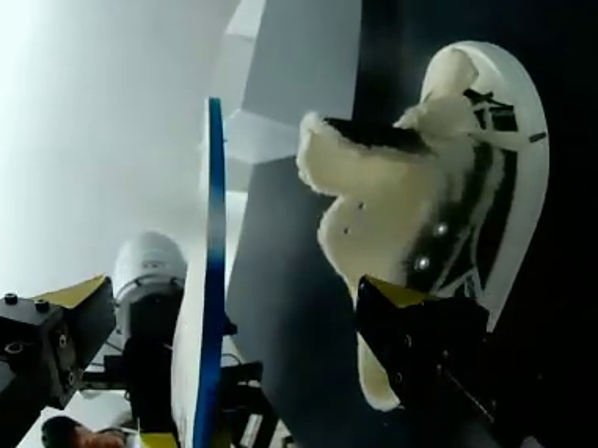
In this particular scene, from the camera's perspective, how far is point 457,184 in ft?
0.50

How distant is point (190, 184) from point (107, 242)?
0.48 metres

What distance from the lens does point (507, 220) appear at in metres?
0.16

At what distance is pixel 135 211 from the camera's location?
1367 millimetres

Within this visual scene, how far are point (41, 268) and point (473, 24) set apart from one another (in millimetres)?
1696

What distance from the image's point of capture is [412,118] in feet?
0.54

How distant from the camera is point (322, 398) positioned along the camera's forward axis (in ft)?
1.12

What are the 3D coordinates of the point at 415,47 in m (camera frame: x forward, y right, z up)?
(0.294, 0.128, 0.172)

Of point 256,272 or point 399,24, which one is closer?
point 399,24

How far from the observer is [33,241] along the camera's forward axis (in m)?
1.17

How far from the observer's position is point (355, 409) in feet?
0.95

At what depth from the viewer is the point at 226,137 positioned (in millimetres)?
495

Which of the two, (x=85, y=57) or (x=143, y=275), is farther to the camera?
(x=85, y=57)

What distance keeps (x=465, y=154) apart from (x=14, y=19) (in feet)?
6.36

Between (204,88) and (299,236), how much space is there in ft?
4.02

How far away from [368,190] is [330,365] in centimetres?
22.8

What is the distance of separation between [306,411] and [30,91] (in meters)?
1.65

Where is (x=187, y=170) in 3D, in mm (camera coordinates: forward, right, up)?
(1444, -508, 240)

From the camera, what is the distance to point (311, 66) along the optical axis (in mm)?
369

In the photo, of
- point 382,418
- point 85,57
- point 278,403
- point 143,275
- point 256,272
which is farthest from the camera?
point 85,57

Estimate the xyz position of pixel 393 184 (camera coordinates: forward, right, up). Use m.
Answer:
(0.194, 0.057, 0.022)

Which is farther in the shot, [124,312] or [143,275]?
[143,275]

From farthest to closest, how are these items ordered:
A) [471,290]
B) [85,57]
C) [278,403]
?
[85,57], [278,403], [471,290]
